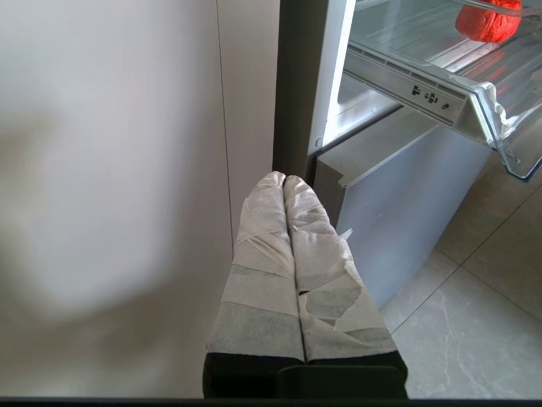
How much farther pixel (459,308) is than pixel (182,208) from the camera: 34 inches.
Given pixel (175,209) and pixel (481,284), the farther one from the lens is pixel (481,284).
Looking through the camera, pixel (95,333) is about 17 inches away.
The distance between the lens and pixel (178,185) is 13 inches.
